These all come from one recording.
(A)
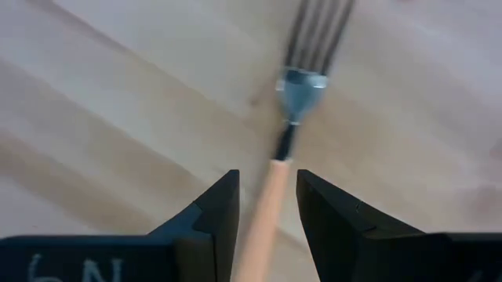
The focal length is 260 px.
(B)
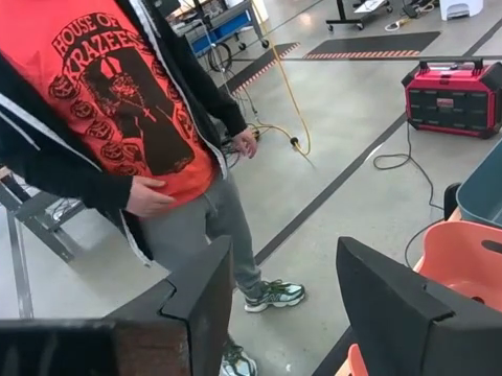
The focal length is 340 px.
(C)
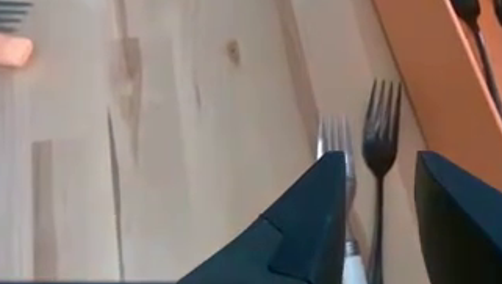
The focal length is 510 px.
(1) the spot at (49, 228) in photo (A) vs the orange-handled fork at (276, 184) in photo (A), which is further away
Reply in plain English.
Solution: The spot at (49, 228) in photo (A), I'd say.
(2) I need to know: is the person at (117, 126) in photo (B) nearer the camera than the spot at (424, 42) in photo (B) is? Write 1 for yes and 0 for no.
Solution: 1
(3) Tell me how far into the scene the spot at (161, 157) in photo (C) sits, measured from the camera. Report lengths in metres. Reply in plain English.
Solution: Roughly 0.327 m.
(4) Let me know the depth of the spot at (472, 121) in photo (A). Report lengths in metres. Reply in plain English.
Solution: It's about 0.132 m away.
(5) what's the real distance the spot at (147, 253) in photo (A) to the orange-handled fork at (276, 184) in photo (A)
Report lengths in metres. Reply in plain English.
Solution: Roughly 0.127 m.
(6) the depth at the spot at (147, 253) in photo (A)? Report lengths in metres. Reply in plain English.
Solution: Maybe 0.033 m.
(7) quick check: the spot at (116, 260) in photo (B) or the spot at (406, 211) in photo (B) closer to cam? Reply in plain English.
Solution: I'd say the spot at (406, 211) in photo (B).
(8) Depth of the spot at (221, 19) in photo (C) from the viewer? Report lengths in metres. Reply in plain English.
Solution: About 0.361 m from the camera.
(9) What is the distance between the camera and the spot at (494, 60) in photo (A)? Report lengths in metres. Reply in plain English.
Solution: About 0.124 m.
